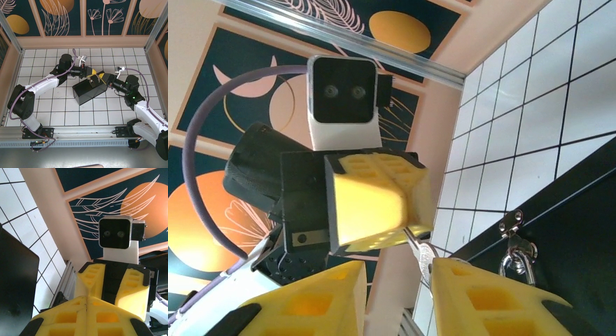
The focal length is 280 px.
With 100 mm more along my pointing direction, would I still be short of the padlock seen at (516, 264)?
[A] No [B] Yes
[A]
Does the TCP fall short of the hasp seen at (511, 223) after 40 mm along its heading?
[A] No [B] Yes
[B]
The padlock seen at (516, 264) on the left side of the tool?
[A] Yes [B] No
[B]
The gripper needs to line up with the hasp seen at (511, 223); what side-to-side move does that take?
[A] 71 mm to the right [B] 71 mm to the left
[A]
